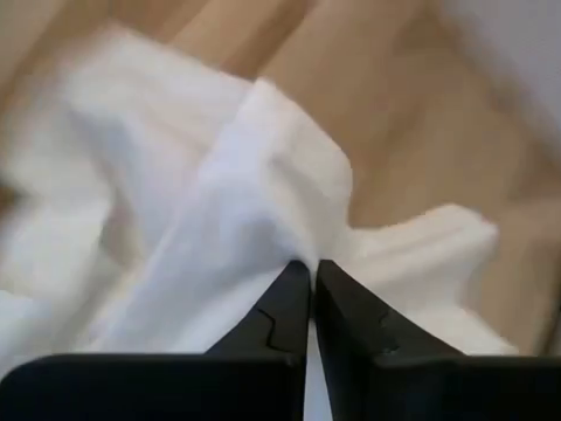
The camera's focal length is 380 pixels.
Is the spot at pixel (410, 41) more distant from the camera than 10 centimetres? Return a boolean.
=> True
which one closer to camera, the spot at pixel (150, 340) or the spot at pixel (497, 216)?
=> spot at pixel (150, 340)
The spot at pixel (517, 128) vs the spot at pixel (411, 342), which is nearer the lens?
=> spot at pixel (411, 342)
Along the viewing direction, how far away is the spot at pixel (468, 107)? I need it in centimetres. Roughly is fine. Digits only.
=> 29
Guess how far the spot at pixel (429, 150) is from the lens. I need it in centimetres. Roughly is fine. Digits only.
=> 27
